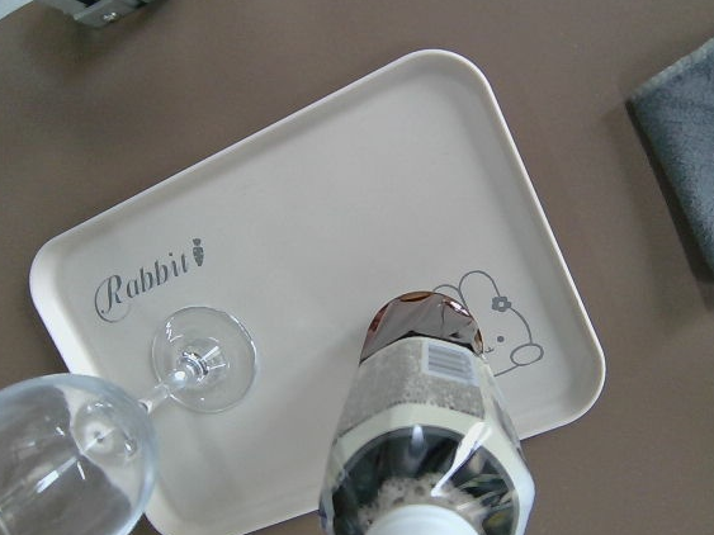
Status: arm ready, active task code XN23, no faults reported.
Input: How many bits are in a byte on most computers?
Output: Eight bits
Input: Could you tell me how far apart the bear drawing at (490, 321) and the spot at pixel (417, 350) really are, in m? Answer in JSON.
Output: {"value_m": 0.146}
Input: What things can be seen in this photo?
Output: A tray, wine glass, bottle and cloth
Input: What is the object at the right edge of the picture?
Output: It is a folded grey-blue cloth.
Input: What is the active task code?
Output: The active task code is XN23.
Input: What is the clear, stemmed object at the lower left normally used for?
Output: Drinking wine
